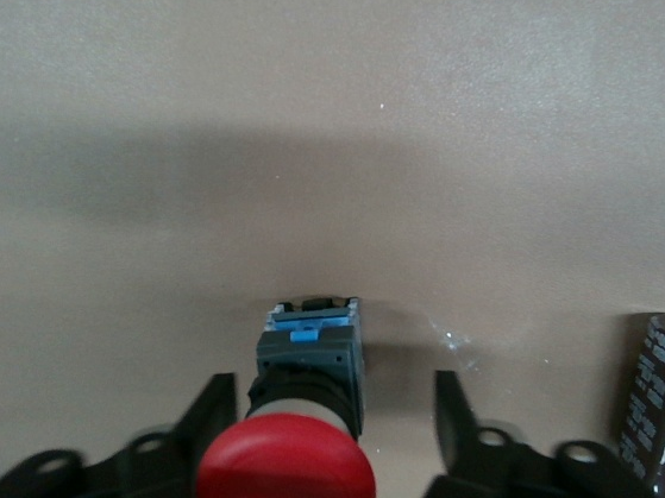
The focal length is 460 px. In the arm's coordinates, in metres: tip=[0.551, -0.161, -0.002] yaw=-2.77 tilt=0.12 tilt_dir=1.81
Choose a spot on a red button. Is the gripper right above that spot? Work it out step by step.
Red button: at (286, 460)
Where the gripper would land: (337, 381)
Offset right in the picture ≈ -0.005 m
Offset up in the picture ≈ 0.027 m, after correcting for the viewing angle (in raw pixels, the point is below the landing spot)
Picture right, in the arm's axes = (cos(yaw), sin(yaw)) = (cos(-2.77), sin(-2.77)) = (-0.932, -0.363)
Picture up, in the arm's axes = (-sin(yaw), cos(yaw)) = (0.363, -0.932)
Move = offset right × picture right + offset up × picture up = -0.005 × (-0.932, -0.363) + 0.027 × (0.363, -0.932) = (0.014, -0.023) m
Goal = tip + move = (0.551, -0.161) + (0.014, -0.023) = (0.565, -0.184) m
Distance to move = √(0.014² + (-0.023)²) = 0.027 m
Lined up (within 0.02 m)? 0.027 ≥ 0.02, so no
